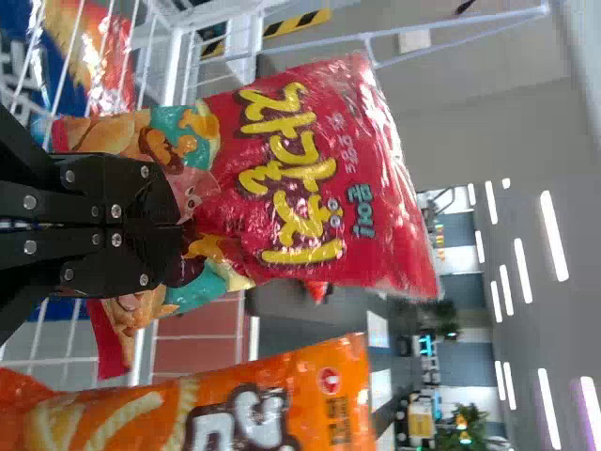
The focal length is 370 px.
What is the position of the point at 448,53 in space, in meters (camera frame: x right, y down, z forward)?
(0.560, -0.666, 1.433)

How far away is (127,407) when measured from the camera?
197mm

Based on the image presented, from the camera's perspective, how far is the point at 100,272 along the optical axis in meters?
0.124

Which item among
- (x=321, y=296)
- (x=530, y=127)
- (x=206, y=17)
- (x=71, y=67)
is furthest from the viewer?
(x=530, y=127)

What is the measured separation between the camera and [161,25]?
0.383 m

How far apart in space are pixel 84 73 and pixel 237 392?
0.278 m

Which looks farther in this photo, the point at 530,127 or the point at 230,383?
the point at 530,127

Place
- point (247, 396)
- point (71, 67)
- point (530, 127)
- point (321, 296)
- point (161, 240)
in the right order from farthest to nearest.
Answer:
point (530, 127) → point (321, 296) → point (71, 67) → point (247, 396) → point (161, 240)

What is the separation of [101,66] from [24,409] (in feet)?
0.862

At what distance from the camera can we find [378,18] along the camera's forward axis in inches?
64.90

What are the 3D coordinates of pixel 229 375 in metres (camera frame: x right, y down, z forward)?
(-0.044, 0.089, 0.214)

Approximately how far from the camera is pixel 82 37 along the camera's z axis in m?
0.304

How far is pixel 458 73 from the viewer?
1.406 m

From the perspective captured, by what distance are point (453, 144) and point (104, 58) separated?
1.563 m

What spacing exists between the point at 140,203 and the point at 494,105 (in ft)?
5.064

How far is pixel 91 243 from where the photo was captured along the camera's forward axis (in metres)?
0.121

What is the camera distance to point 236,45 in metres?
1.509

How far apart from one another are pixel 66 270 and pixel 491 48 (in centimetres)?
162.3

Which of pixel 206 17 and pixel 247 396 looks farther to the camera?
pixel 206 17

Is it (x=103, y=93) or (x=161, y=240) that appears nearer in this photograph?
(x=161, y=240)

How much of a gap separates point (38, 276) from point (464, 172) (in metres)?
1.952

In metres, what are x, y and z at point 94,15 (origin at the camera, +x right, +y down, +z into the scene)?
(-0.180, -0.179, 0.314)

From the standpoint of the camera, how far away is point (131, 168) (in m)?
0.141
